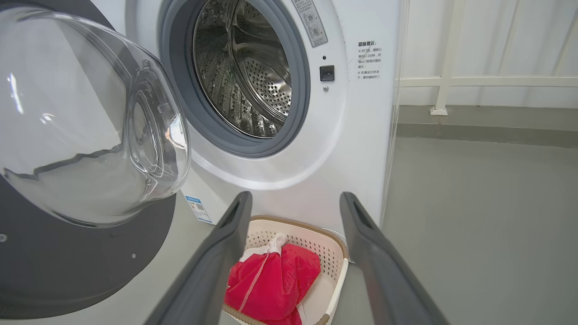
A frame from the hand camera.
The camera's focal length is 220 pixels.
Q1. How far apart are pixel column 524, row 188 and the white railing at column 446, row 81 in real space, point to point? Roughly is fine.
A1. 50 centimetres

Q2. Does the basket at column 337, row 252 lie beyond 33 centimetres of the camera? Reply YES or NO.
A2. YES

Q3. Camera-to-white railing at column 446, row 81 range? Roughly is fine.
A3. 91 centimetres

